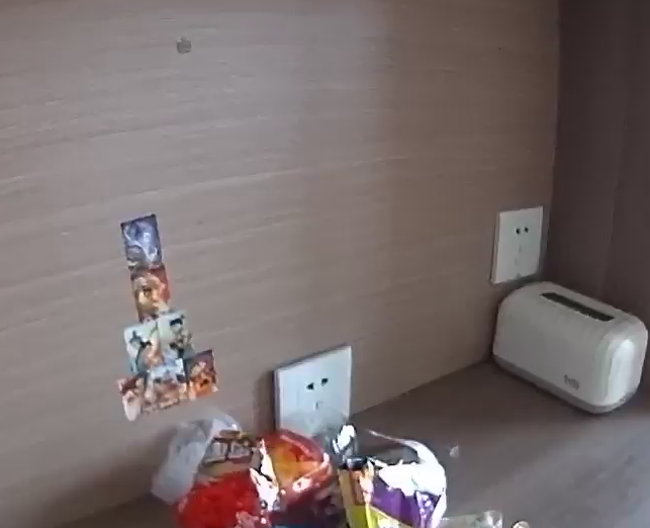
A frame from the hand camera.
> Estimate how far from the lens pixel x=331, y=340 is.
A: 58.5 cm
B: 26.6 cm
A
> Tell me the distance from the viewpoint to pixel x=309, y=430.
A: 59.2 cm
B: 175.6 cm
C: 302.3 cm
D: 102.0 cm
A
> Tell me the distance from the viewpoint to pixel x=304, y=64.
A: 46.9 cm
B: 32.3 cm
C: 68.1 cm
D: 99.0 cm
A
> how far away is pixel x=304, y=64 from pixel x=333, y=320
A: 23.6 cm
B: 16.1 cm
A
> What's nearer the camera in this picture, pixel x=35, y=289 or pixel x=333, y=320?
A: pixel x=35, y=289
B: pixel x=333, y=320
A
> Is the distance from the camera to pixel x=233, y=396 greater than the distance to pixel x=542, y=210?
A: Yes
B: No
B
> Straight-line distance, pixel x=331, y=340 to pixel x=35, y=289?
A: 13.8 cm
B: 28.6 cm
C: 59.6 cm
B
